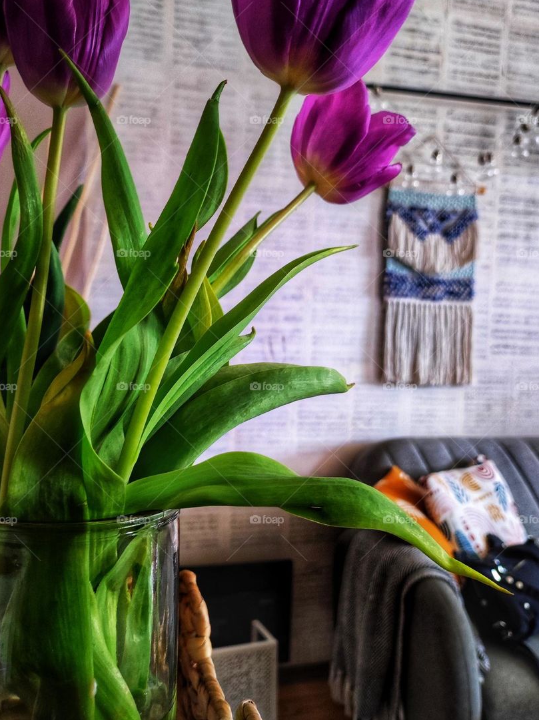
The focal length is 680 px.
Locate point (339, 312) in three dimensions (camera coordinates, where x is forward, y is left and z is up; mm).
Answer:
(2318, -237, 163)

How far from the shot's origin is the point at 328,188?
41 cm

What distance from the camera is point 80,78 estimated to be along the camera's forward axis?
290 mm

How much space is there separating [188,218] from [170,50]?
1.94 m

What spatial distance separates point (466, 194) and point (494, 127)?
29 cm

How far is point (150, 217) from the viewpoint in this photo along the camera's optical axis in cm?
205

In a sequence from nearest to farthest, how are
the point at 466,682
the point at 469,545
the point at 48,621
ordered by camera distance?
the point at 48,621, the point at 466,682, the point at 469,545

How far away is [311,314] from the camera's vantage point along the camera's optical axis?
228 cm

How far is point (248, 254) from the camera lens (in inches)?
15.8

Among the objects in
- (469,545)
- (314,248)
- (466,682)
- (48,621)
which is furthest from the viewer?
(314,248)

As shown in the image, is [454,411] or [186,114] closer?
[186,114]

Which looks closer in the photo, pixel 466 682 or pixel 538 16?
pixel 466 682

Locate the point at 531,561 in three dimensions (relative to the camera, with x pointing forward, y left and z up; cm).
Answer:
(188, -71, -55)

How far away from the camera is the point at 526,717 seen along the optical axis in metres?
1.59

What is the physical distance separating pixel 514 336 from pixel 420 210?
0.61 metres

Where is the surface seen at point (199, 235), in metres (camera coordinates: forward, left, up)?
(2.13, 0.22, 0.39)

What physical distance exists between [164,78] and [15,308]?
1876mm

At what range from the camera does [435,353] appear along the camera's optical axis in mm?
2419

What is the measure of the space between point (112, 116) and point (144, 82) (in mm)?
215

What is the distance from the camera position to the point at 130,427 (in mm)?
350

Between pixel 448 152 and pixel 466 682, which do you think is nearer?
pixel 466 682

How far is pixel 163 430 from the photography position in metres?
0.39

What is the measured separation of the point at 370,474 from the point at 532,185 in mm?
1250
